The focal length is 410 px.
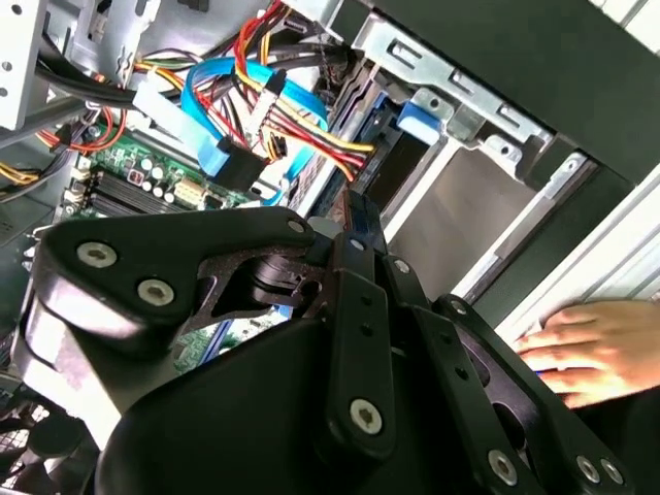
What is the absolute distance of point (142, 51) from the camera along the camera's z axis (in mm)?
288

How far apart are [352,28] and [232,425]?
12.6cm

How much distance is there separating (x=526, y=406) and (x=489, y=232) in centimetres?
13.8

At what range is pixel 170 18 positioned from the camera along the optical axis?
10.98 inches

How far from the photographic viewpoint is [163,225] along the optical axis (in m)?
0.086

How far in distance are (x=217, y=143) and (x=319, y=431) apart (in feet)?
0.282

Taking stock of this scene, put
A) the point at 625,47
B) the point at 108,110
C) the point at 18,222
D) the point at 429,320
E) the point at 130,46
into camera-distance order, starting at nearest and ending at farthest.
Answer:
the point at 429,320, the point at 625,47, the point at 130,46, the point at 108,110, the point at 18,222

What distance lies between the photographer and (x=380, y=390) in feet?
0.233

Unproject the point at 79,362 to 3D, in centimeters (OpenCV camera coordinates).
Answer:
(-4.1, 1.9, 6.6)

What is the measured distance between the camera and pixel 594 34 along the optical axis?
13.3 centimetres

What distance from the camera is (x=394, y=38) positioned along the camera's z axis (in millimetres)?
137

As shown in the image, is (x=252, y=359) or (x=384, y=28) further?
(x=384, y=28)

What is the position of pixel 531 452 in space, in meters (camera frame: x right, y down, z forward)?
(0.045, 0.046, 0.090)

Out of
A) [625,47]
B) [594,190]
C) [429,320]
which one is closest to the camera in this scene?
[429,320]

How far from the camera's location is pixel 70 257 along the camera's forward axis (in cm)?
6.7

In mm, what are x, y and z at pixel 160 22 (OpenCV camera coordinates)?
(-117, -155, 280)

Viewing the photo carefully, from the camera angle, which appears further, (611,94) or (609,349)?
(609,349)

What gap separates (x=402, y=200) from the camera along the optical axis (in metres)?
0.184

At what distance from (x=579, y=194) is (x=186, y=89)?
0.506 feet

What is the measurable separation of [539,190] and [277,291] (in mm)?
116

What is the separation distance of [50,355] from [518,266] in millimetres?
168

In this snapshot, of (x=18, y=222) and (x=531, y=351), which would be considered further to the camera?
(x=531, y=351)

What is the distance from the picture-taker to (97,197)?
0.322m
